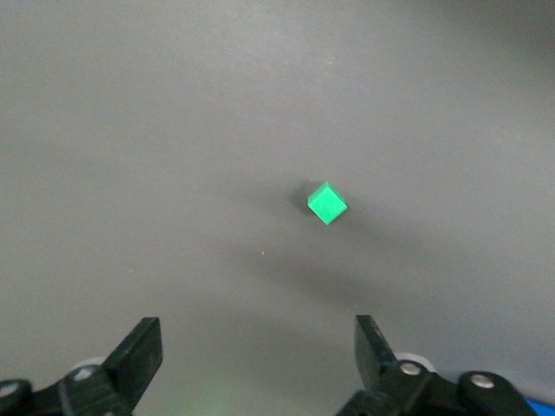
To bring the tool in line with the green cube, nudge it right.
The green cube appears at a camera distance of 426 millimetres.
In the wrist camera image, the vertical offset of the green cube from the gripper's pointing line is 50 millimetres up.
